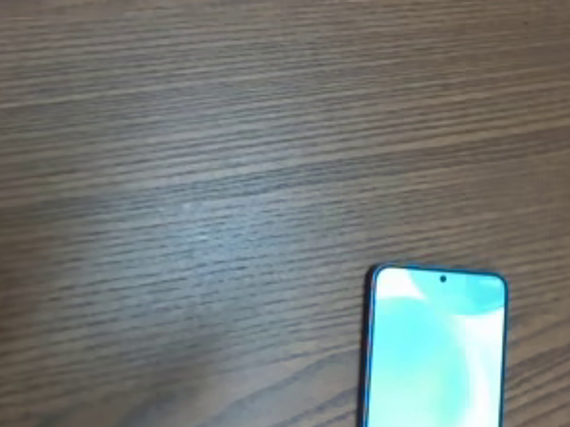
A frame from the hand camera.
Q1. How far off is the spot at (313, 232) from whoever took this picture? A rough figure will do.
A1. ~12 inches

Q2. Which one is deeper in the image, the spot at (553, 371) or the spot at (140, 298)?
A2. the spot at (553, 371)

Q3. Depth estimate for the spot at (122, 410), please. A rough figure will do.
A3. ~11 inches

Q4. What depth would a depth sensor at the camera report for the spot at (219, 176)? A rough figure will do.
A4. ~12 inches

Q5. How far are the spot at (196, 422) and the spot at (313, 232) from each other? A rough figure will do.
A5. ~4 inches

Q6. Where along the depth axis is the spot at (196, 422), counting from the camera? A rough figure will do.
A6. ~11 inches

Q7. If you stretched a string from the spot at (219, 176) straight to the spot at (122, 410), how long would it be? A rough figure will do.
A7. ~4 inches

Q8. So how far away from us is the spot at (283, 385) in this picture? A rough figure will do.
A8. ~11 inches

